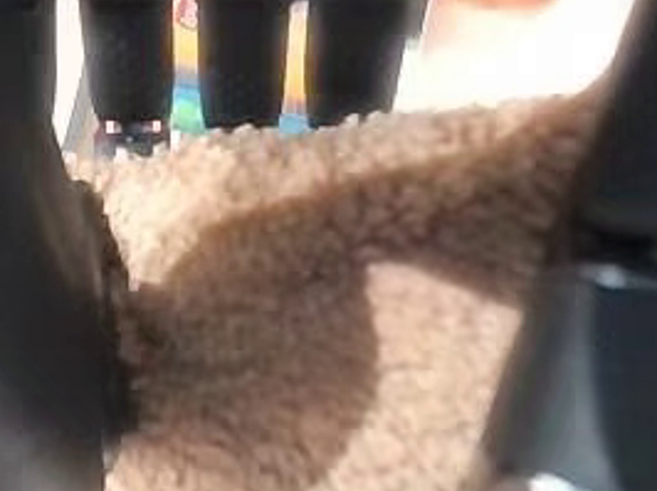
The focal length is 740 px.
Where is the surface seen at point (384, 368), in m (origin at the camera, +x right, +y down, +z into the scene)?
(0.005, 0.013, 0.084)

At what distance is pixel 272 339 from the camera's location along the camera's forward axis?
0.084 meters

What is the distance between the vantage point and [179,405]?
8.4 cm

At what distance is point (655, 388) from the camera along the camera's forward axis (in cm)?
7.5

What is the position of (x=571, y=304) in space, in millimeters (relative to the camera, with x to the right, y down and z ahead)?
(22, 5, 78)

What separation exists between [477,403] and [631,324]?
18mm

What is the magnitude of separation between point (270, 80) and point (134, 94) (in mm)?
30

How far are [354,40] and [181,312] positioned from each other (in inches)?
2.79

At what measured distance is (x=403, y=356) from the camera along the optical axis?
0.084m

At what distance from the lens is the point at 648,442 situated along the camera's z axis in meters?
0.074

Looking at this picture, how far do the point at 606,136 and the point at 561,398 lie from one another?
0.027m

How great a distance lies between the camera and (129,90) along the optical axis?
0.431ft

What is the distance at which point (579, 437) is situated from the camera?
74 mm

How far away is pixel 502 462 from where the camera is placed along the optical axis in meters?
0.076
